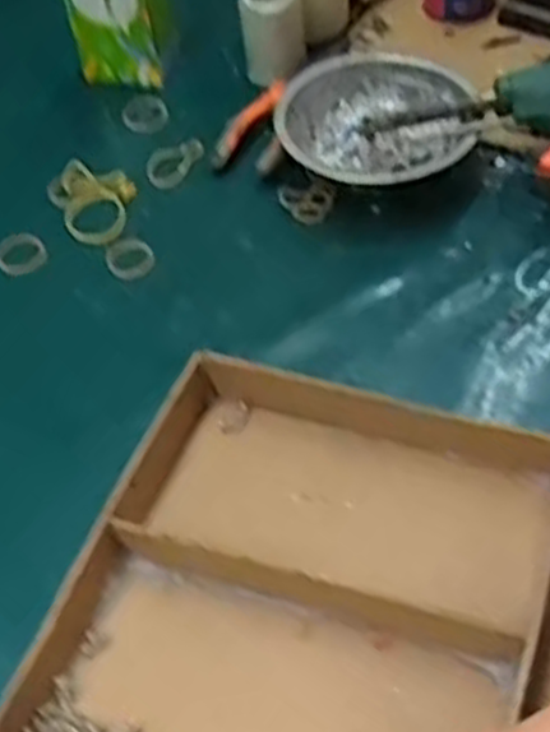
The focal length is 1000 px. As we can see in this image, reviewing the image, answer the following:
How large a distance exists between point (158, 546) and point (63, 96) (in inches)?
16.47

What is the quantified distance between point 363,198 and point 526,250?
0.343 ft

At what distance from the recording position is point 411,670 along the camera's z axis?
43.6 cm

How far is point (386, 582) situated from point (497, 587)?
2.27 inches

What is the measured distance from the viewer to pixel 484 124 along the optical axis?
633mm

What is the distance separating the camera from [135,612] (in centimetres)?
46.5

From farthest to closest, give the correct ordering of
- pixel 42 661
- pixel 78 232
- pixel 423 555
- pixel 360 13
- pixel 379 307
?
pixel 360 13, pixel 78 232, pixel 379 307, pixel 423 555, pixel 42 661

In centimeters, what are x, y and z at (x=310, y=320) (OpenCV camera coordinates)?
(2.1, -2.6, 57.9)

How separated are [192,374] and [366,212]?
0.18 m

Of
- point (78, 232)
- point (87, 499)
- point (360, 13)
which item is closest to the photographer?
point (87, 499)

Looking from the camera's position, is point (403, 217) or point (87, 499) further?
point (403, 217)

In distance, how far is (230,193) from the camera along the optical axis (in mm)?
651

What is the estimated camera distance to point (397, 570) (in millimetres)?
474

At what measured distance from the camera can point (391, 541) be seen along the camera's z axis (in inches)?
19.02

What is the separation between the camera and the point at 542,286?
0.58 meters

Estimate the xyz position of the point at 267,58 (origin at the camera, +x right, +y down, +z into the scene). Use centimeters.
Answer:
(-0.5, -21.1, 69.6)

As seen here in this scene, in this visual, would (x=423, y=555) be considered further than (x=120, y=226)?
No

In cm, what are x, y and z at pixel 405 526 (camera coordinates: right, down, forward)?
(6.4, 7.8, 48.4)

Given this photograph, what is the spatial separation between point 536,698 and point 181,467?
0.688ft

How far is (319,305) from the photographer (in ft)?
1.94

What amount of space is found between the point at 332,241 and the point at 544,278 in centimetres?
12.9

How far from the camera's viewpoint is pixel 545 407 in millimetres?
521

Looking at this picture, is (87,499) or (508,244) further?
(508,244)
